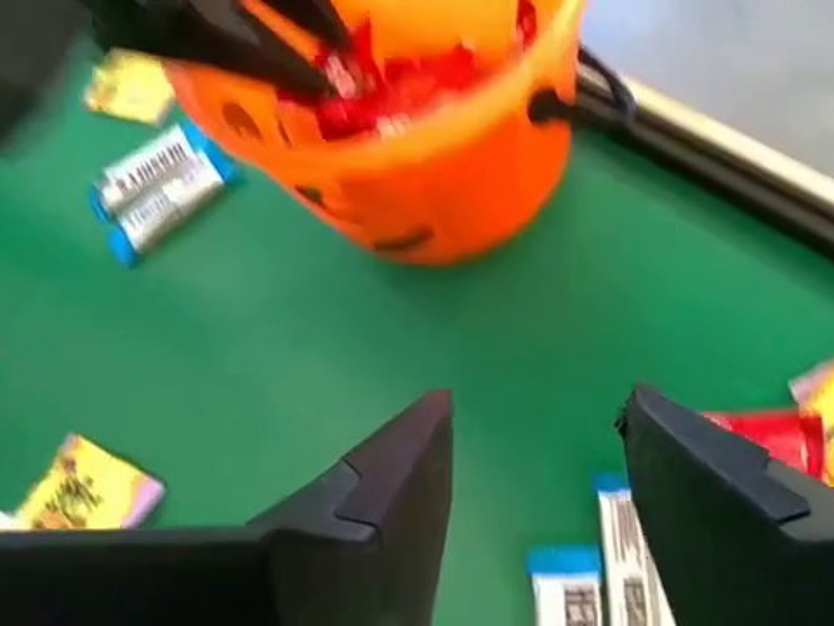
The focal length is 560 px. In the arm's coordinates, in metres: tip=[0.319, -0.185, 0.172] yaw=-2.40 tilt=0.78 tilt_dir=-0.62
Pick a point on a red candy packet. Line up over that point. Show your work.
Red candy packet: at (787, 432)
Spot straight below the gripper: (586, 494)
Gap right in the image ~ 0.092 m
Gap up in the image ~ 0.025 m
Image right, in the arm's axes = (cos(yaw), sin(yaw)) = (cos(-2.40), sin(-2.40)) = (-0.737, -0.675)
Image up, in the arm's axes = (-sin(yaw), cos(yaw)) = (0.675, -0.737)
Move = gap right * image right + gap up * image up = 0.092 * (-0.737, -0.675) + 0.025 * (0.675, -0.737) = (-0.051, -0.081) m
Goal = tip + move = (0.319, -0.185) + (-0.051, -0.081) = (0.268, -0.266) m
Distance to move = sqrt((-0.051)**2 + (-0.081)**2) = 0.096 m
Lined up already (within 0.02 m)? 0.096 >= 0.02, so no
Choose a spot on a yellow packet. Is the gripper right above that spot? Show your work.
Yellow packet: at (96, 494)
Spot straight below the gripper: (586, 494)
Gap right in the image ~ -0.267 m
Gap up in the image ~ 0.000 m
Image right, in the arm's axes = (cos(yaw), sin(yaw)) = (cos(-2.40), sin(-2.40)) = (-0.737, -0.675)
Image up, in the arm's axes = (-sin(yaw), cos(yaw)) = (0.675, -0.737)
Move = gap right * image right + gap up * image up = -0.267 * (-0.737, -0.675) + 0.000 * (0.675, -0.737) = (0.197, 0.180) m
Goal = tip + move = (0.319, -0.185) + (0.197, 0.180) = (0.516, -0.005) m
Distance to move = sqrt(0.197**2 + 0.180**2) = 0.267 m
Lined up (within 0.02 m)? 0.267 >= 0.02, so no
